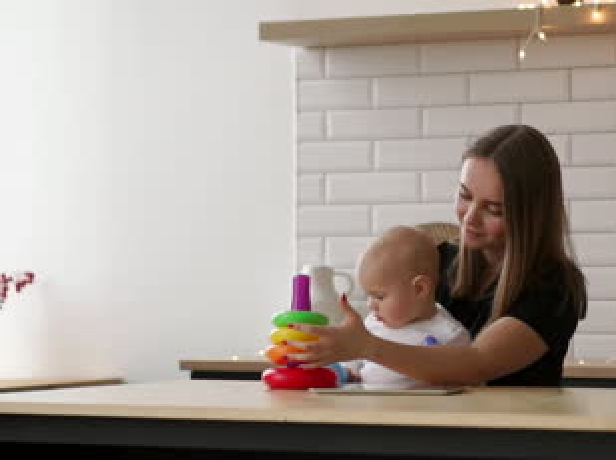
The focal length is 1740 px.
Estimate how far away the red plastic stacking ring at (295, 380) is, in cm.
280.3
